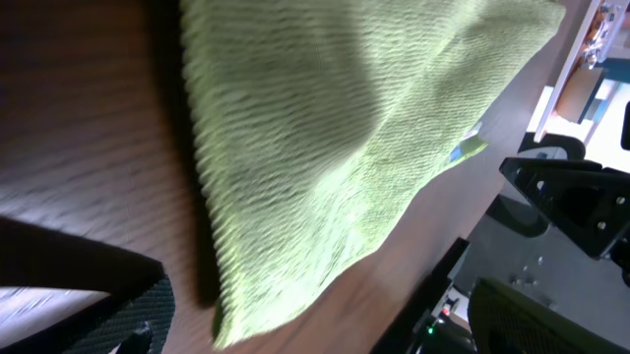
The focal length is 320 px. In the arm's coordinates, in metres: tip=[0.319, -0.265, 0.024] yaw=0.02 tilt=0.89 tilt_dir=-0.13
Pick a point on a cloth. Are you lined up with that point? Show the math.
Cloth: at (342, 88)
Going straight down, the gripper lands at: (236, 236)
Gap right in the image: about 0.040 m
Gap up in the image: about 0.047 m
Image right, in the arm's axes = (cos(yaw), sin(yaw)) = (cos(0.02), sin(0.02)) = (1.000, 0.020)
Image up, in the arm's axes = (-sin(yaw), cos(yaw)) = (-0.020, 1.000)
Move = gap right * image right + gap up * image up = 0.040 * (1.000, 0.020) + 0.047 * (-0.020, 1.000) = (0.039, 0.048) m
New position = tip + move = (0.319, -0.265) + (0.039, 0.048) = (0.358, -0.217) m
Length of the move = sqrt(0.039^2 + 0.048^2) = 0.062 m
Lined up (within 0.02 m)? 0.062 >= 0.02, so no
